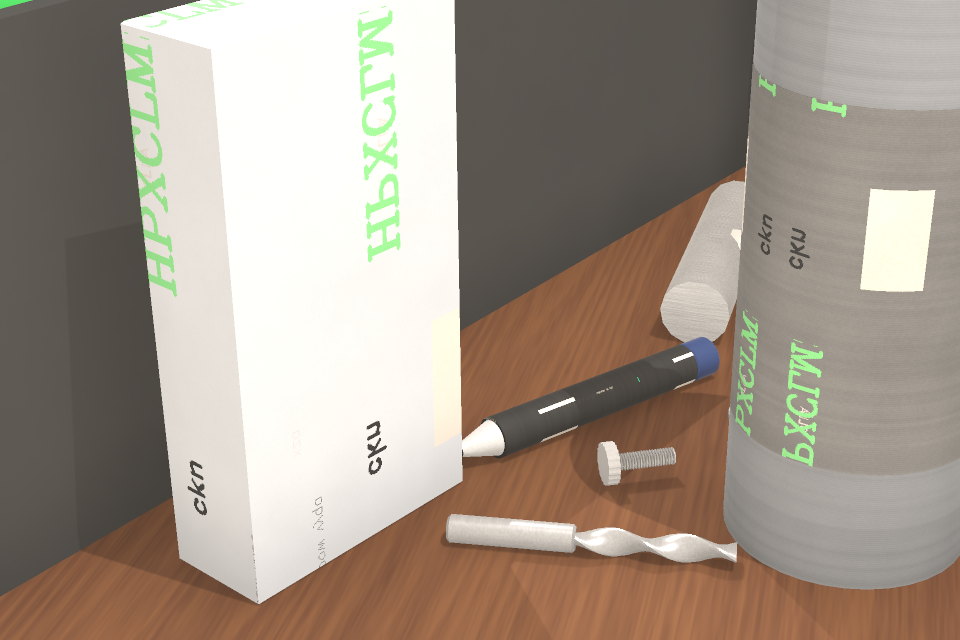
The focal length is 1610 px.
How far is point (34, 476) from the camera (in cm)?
48.1
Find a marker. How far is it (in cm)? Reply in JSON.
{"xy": [591, 399], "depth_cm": 56.4}
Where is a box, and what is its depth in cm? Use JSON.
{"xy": [299, 271], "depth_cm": 44.9}
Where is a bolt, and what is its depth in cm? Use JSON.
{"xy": [629, 460], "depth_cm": 53.3}
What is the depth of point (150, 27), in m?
0.417
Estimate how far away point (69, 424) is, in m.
0.486
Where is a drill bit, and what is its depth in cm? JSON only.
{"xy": [588, 540], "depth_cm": 49.6}
